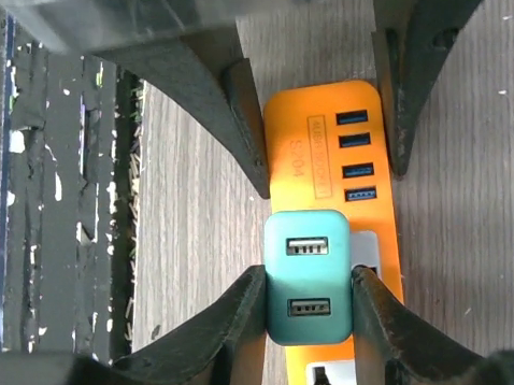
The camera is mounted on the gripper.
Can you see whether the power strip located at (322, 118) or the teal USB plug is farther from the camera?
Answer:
power strip
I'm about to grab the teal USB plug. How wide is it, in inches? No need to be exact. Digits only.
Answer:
1
